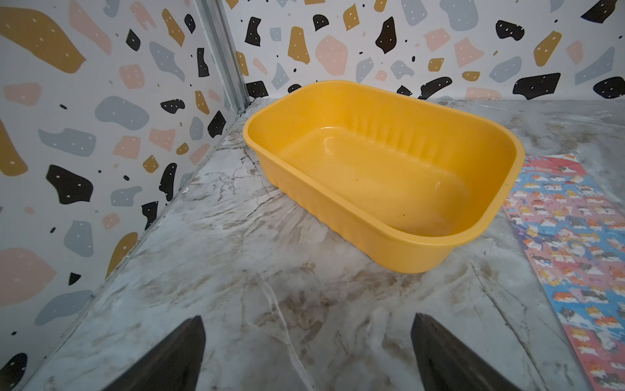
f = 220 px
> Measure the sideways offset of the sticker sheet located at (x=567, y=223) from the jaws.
With respect to the gripper tips, the lateral displacement of the sticker sheet located at (x=567, y=223) is 23.2 cm right.
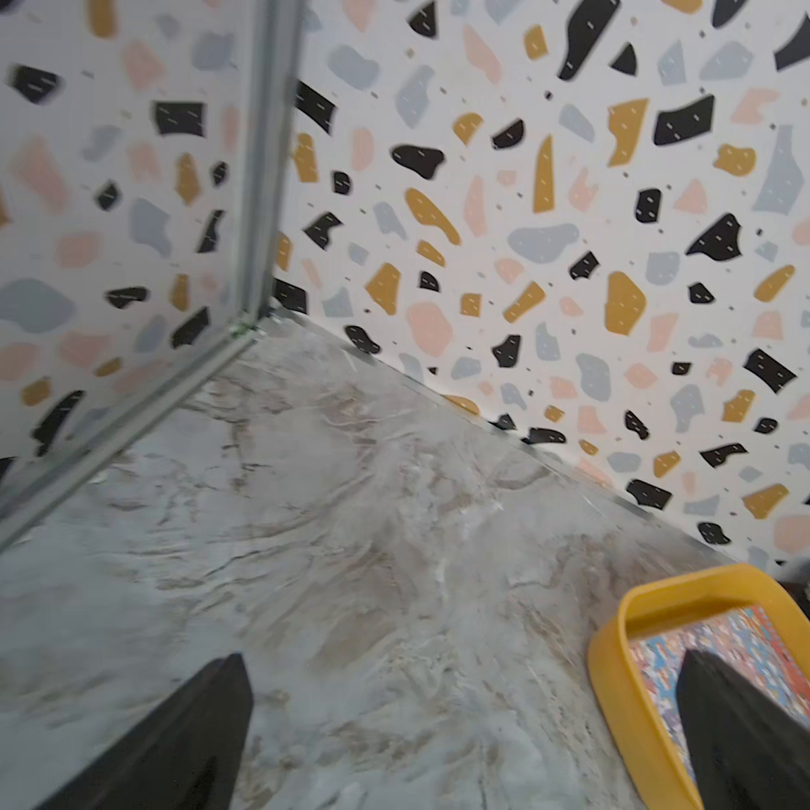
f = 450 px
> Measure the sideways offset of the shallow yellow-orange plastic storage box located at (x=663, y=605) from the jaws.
With respect to the gripper tips, the lateral displacement of the shallow yellow-orange plastic storage box located at (x=663, y=605) is 18.1 cm right.
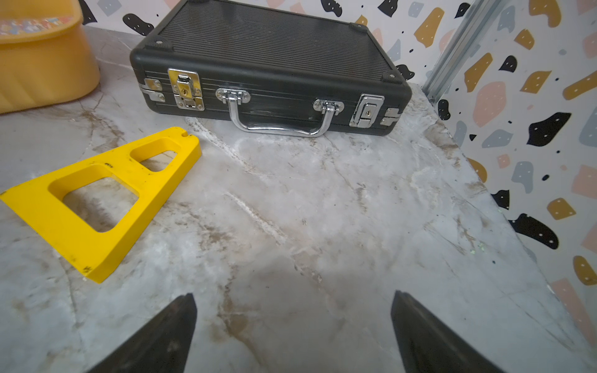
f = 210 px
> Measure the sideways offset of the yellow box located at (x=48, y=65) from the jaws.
With respect to the gripper tips, the lateral displacement of the yellow box located at (x=48, y=65) is 23.4 cm left.
